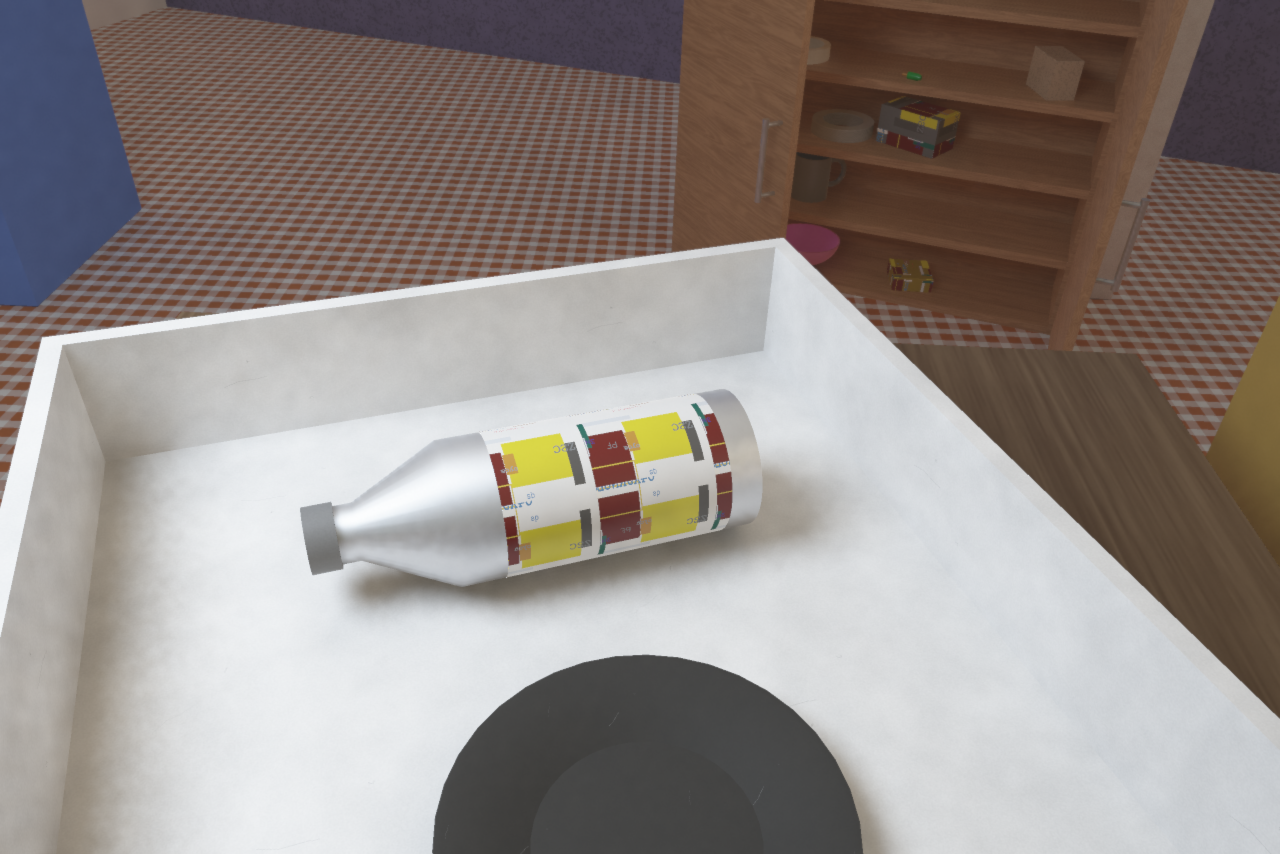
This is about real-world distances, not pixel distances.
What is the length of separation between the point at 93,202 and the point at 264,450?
5.833 ft

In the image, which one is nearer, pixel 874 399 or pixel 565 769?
pixel 565 769

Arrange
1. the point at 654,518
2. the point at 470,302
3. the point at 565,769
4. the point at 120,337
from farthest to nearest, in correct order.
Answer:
the point at 470,302 → the point at 120,337 → the point at 654,518 → the point at 565,769

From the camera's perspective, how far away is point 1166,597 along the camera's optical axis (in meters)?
0.471

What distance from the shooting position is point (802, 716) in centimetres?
40.7

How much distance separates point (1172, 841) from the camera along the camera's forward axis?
36.5 cm

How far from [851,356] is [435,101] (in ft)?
8.344

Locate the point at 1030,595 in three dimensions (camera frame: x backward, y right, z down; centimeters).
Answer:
(-41.9, 16.3, 7.1)

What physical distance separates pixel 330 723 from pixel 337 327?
216mm

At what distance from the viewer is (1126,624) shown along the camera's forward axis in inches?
14.49

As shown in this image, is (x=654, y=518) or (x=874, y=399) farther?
(x=874, y=399)

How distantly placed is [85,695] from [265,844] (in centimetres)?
11.2

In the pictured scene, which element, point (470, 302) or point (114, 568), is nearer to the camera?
point (114, 568)

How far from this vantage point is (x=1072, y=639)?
398 mm

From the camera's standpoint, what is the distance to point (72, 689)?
1.320 feet

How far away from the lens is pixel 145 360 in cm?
50.2

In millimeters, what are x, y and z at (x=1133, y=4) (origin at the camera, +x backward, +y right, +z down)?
(-1655, 816, -699)

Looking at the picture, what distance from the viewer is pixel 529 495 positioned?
0.427 metres

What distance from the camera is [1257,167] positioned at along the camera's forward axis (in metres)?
2.552

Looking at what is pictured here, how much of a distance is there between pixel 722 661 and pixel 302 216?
2001 millimetres

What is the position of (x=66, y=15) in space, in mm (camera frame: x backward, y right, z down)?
(-1887, -1081, -776)

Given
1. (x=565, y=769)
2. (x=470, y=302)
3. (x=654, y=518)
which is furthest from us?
(x=470, y=302)

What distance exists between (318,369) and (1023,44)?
1.629 metres
